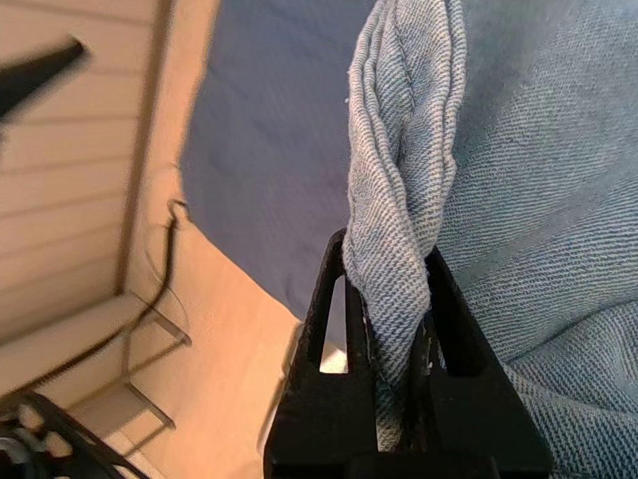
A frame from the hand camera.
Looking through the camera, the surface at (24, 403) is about 505 mm away.
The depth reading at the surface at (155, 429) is 1745 mm.
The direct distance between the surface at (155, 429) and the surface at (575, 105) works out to 1933 mm.
